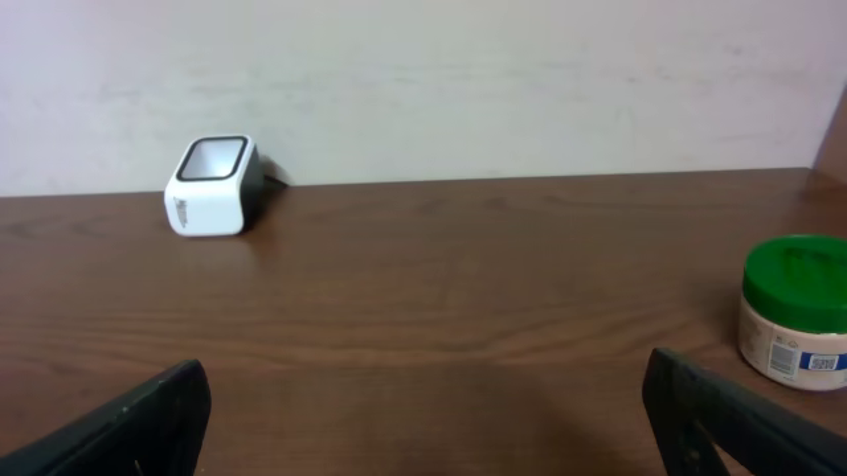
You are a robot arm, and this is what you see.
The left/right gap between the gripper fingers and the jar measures 22.9 centimeters to the right.
